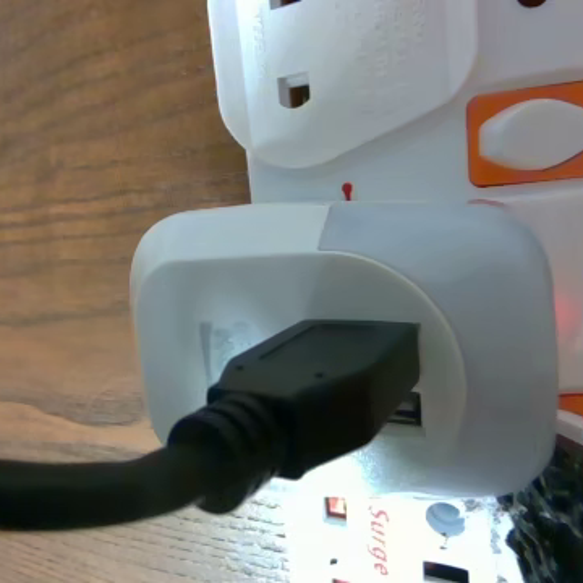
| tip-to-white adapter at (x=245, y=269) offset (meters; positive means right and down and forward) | +0.00, -0.04, +0.00 |
